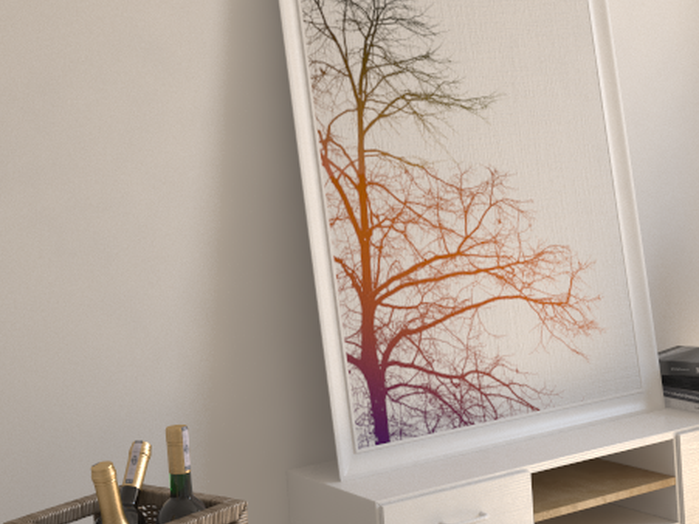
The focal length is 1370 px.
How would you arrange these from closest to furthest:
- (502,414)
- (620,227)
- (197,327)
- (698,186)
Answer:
(197,327), (502,414), (620,227), (698,186)

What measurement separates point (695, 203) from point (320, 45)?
45.0 inches

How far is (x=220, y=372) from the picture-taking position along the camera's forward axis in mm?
2668

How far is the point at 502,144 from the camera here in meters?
2.91

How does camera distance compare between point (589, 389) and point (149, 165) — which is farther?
point (589, 389)

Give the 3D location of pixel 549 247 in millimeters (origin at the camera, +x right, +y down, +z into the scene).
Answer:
(430, -33, 2951)

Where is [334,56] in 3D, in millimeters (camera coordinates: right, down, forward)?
(-31, -408, 2699)

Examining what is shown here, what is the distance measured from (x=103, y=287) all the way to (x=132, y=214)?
15 centimetres

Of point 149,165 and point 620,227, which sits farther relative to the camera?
point 620,227

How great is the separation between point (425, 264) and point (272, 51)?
0.53m

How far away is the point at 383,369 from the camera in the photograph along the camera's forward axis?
271 cm

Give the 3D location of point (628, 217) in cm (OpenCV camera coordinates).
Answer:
(63, -10, 307)

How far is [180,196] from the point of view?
2606mm

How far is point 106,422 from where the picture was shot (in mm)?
2546

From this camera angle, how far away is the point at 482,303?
2.85 m

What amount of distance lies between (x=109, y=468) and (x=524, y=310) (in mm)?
1145

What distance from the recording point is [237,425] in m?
2.69

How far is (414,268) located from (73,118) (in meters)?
0.75

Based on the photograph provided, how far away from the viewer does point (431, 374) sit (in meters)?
2.77

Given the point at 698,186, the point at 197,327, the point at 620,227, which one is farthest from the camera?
the point at 698,186

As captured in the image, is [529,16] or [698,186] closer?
[529,16]

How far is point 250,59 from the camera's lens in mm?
2672

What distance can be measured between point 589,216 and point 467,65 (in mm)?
445
